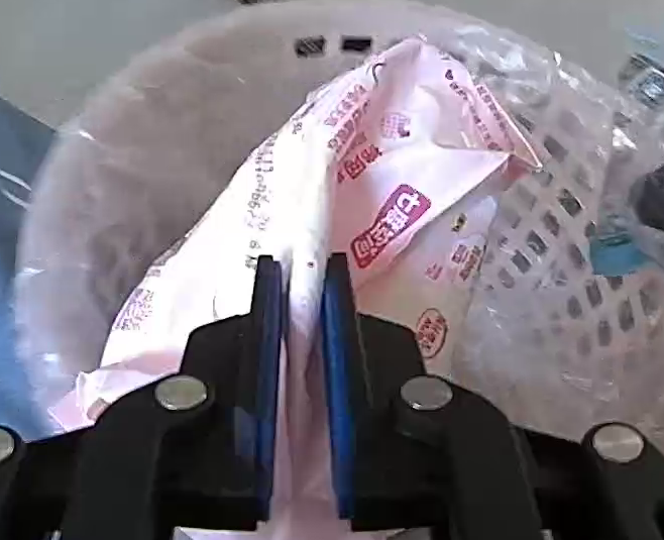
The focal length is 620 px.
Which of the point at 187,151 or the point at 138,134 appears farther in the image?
the point at 187,151

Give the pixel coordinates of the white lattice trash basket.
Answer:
(545, 279)

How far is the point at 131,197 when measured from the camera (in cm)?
23.0

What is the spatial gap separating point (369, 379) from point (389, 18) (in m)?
0.246

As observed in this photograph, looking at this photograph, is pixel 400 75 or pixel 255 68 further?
pixel 255 68

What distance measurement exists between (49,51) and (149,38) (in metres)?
0.174

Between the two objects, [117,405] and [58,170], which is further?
[58,170]

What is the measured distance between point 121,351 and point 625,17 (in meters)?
1.453

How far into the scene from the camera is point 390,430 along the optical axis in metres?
0.081

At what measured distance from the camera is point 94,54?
0.918m

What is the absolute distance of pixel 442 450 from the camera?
75 mm

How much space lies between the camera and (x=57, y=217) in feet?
0.641

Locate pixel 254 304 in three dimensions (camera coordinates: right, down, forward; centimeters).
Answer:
(-1.3, 0.6, 10.5)

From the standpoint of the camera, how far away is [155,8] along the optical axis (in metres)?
0.993

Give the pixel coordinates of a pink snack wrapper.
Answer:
(373, 198)

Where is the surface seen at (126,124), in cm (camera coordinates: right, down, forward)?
(-7.9, -5.4, 22.4)

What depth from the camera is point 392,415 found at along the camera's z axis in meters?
0.083

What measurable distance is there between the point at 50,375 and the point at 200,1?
100.6 centimetres

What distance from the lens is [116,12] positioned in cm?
97.4
